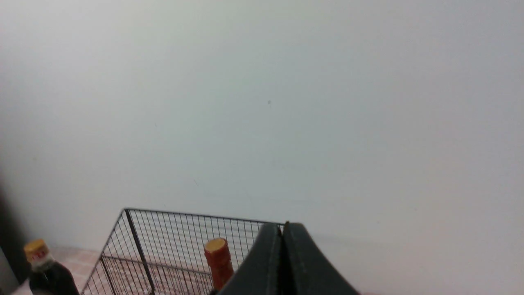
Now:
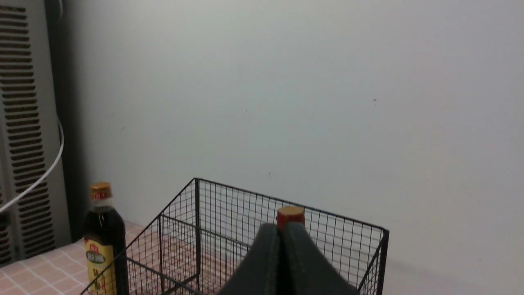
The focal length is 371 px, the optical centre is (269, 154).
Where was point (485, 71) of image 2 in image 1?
[353, 66]
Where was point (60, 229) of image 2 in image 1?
[3, 271]
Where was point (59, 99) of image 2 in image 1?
out of view
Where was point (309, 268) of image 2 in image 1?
on the gripper
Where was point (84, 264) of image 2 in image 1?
out of view
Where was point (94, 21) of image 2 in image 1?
out of view
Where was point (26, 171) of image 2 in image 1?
out of view
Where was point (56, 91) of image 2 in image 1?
out of view
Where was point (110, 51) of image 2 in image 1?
out of view
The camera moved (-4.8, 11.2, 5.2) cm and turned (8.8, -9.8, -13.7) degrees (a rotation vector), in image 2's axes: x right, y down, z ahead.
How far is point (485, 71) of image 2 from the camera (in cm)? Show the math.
In image 1: (353, 66)
Lens distortion: small
With the camera's turn undone = (353, 66) rotated by (-8.8, 9.8, 13.7) degrees = (433, 152)
Shift in y = 152 - 71 = 81 px
Pixels from centre = 152 - 154 = -2 px
Depth = (focal length * move down - pixels from centre * move ahead) / shift = (371 * 11.2 - (-2) * 5.2) / 81 = (4155.2 - (-10.4)) / 81 = 4165.6 / 81 = 51.4 cm
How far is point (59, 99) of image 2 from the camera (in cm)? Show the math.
In image 1: out of view, so can't triangulate
Estimated depth ~ 116.7 cm
